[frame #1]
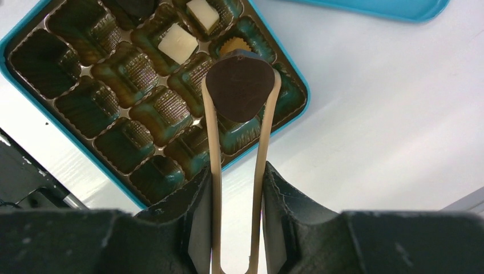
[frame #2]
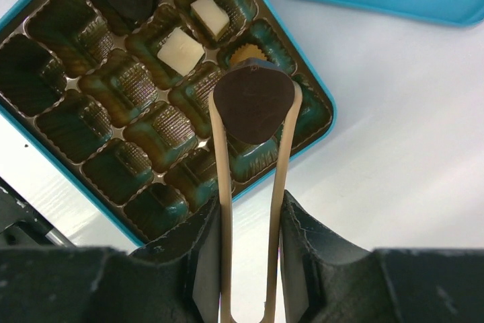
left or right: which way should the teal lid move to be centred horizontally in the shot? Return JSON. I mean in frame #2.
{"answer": "left"}
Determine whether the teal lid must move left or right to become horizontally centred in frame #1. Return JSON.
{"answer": "left"}
